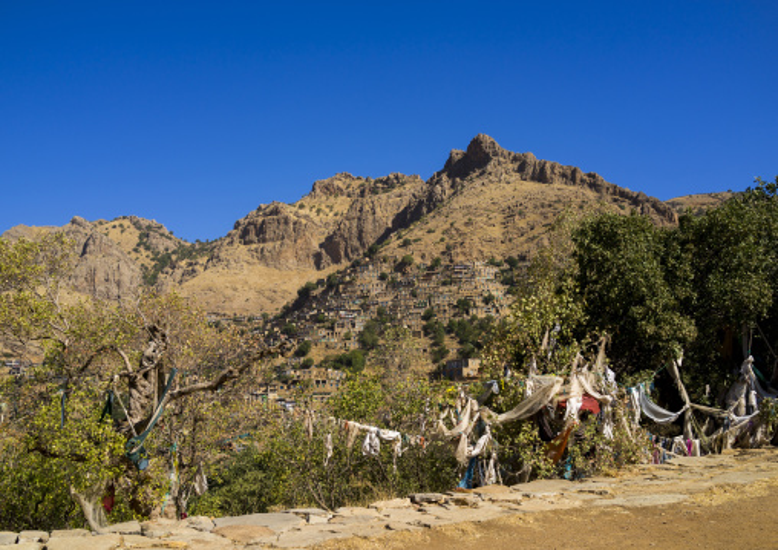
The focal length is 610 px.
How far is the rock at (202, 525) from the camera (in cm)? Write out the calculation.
Endpoints: (186, 521), (214, 525)
Actual span ≈ 39.1 cm
Span in pixels = √((214 − 186)² + (525 − 521)²) = 28 px
Distance = focal length × actual span / span in pixels = 610 × 39.1 / 28 = 851.8 cm
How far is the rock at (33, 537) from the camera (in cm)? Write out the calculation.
Endpoints: (18, 537), (49, 536)
Actual span ≈ 37.6 cm
Span in pixels = √((49 − 18)² + (537 − 536)²) = 31 px
Distance = focal length × actual span / span in pixels = 610 × 37.6 / 31 = 739.9 cm
